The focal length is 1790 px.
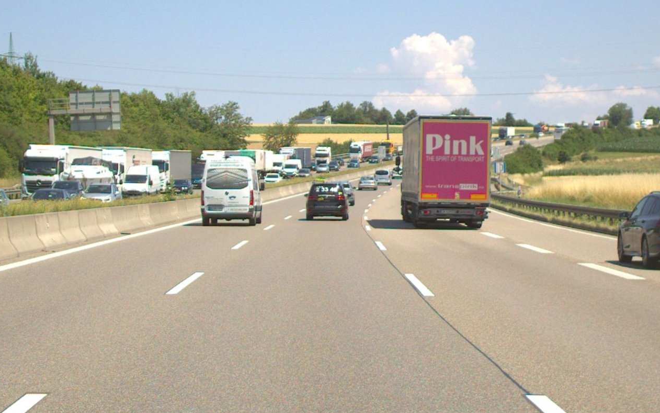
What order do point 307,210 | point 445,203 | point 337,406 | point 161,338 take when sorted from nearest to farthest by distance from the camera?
1. point 337,406
2. point 161,338
3. point 445,203
4. point 307,210

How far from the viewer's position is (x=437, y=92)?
62040mm

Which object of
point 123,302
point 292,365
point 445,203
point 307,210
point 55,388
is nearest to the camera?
point 55,388

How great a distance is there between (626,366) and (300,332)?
411 centimetres

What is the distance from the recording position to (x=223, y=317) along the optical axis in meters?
19.8

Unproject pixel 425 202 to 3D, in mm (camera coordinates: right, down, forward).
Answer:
(3892, -154, 72538)

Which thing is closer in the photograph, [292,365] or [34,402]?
[34,402]

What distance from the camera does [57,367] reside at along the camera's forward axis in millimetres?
14584

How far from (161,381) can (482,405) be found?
271 cm

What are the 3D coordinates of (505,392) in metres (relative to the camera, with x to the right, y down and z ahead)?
(1.29, 1.36, 13.19)

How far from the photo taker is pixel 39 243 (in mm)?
37686

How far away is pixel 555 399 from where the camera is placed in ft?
42.0

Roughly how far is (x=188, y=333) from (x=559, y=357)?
13.5 feet

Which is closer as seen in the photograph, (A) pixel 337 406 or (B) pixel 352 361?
(A) pixel 337 406

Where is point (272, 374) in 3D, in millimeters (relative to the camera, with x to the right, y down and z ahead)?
(-460, 1326, 14240)

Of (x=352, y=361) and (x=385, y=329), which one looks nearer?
(x=352, y=361)

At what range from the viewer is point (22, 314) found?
65.9ft

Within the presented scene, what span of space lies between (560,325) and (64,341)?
18.3 feet

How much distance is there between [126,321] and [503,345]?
14.8ft

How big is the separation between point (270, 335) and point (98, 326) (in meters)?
1.90

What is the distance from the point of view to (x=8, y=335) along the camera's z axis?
17.6m

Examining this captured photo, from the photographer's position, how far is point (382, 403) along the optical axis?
12.5 meters

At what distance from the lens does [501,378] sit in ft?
46.4
